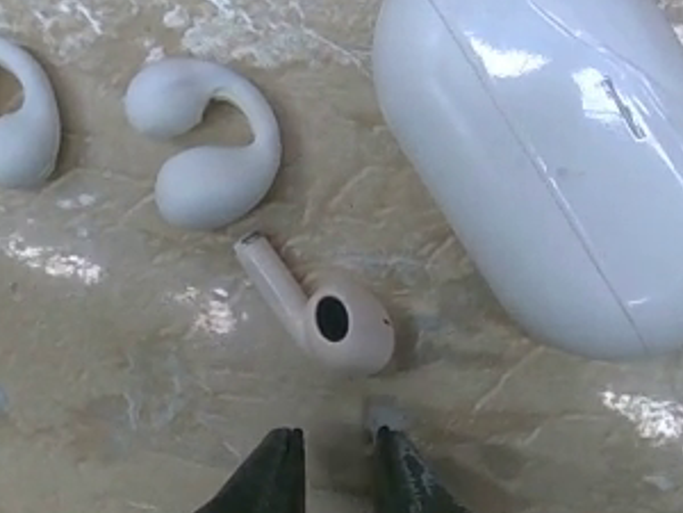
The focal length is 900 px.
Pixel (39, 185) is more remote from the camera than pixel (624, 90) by 43 mm.
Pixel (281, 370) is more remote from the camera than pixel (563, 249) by 35 mm.
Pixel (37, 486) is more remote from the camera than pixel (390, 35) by 41 mm.
